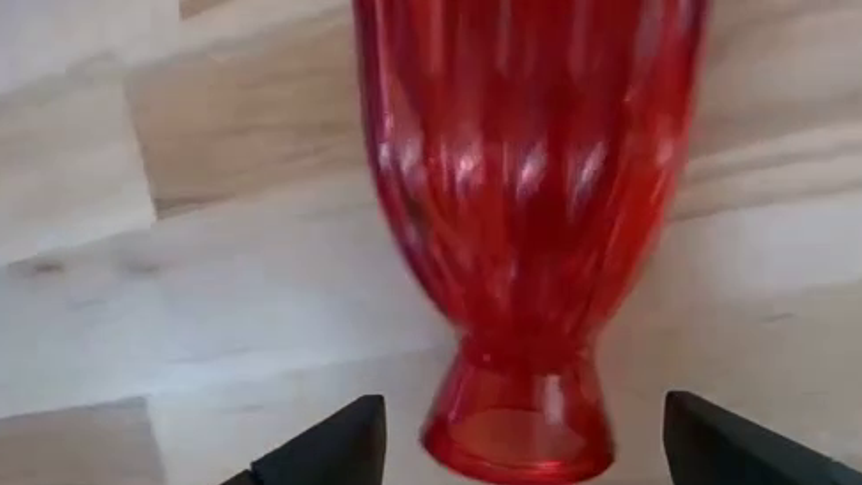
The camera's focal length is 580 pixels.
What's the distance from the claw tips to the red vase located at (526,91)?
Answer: 2 in from the fingertips.
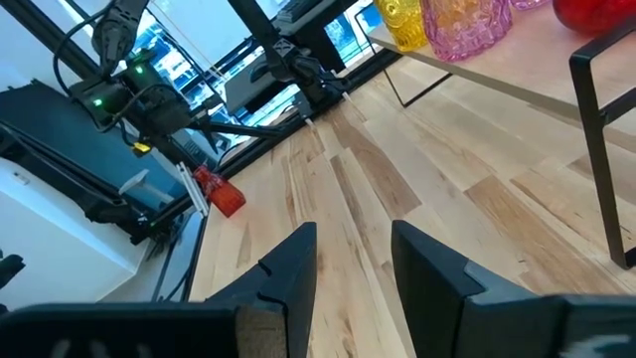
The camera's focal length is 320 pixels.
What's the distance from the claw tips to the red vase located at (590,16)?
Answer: 8 in from the fingertips.
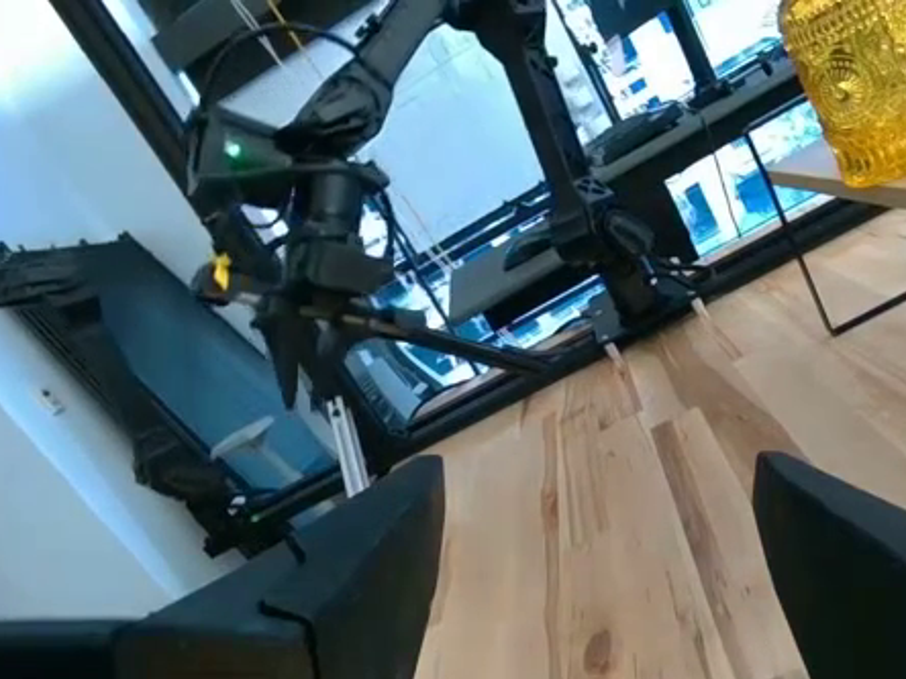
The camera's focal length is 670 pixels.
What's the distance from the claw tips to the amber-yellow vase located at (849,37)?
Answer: 12 in from the fingertips.
